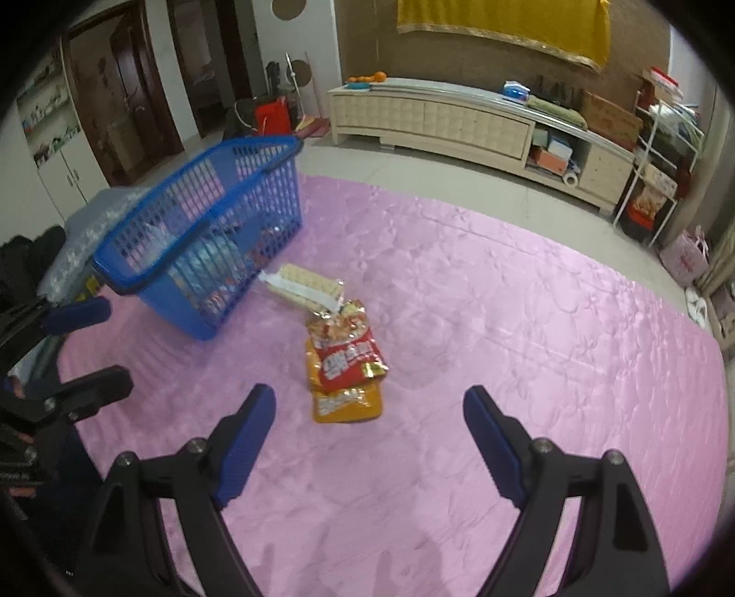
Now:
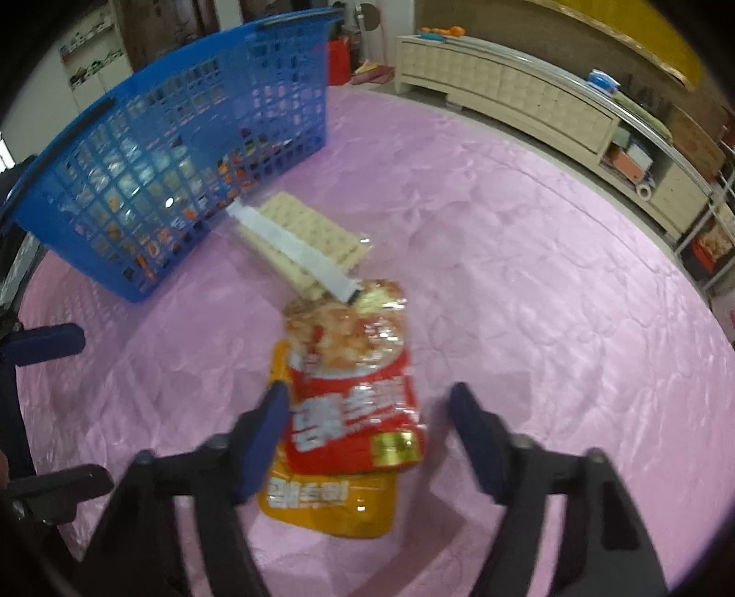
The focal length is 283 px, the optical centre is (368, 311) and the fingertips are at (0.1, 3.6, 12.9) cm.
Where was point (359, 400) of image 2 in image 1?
[351, 351]
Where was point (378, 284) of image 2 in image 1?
[350, 301]
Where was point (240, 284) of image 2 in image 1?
[278, 316]
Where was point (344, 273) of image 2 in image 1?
[334, 299]
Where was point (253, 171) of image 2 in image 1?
[267, 252]
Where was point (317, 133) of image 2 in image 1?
[297, 220]
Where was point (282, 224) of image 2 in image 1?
[295, 281]
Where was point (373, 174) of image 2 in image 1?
[336, 243]
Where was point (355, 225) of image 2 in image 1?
[333, 275]
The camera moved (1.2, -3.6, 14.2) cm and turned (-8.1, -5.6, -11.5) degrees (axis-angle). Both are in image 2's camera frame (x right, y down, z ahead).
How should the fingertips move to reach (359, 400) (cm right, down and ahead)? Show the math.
Same point in image 1: (351, 351)
Lens distortion: small
Without the rotation = (351, 351) rotated by (8.1, 5.6, 11.5) degrees = (375, 310)
Parallax in y = 310 - 400 = -90 px
Pixels from centre = 310 - 311 = -1 px
Depth = (focal length × move down - pixels from centre × move ahead) / parallax = (283 × (-3.6) - (-1) × 14.2) / (-90) = (-1018.8 - (-14.2)) / (-90) = -1004.6 / (-90) = 11.2 cm
Right of the camera ≈ -0.4 cm
Down from the camera ≈ 3.7 cm
From the fingertips = (right, down, depth) - fingertips = (-0.4, 3.7, 11.2) - (0.1, 3.6, 12.9) = (-0.5, 0.1, -1.7) cm
If I closed now, would that point be between the fingertips? yes
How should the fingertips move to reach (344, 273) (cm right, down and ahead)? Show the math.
Same point in image 1: (334, 299)
Lens distortion: small
Without the rotation = (334, 299) rotated by (8.1, 5.6, 11.5) degrees = (368, 255)
Parallax in x = 368 - 344 = 24 px
Pixels from centre = 368 - 368 = 0 px
Depth = (focal length × move right - pixels from centre × move ahead) / parallax = (283 × 1.2 - 0 × 14.2) / 24 = (339.6 - 0) / 24 = 339.6 / 24 = 14.2 cm
Right of the camera = (x - centre x) × depth / focal length = (344 - 368) × 14.2 / 283 = -1.2 cm
Down from the camera = (y - centre y) × depth / focal length = (273 - 311) × 14.2 / 283 = -1.9 cm
From the fingertips = (right, down, depth) - fingertips = (-1.2, -1.9, 14.2) - (0.1, 3.6, 12.9) = (-1.3, -5.5, 1.3) cm
If I closed now, would that point be between the fingertips? no
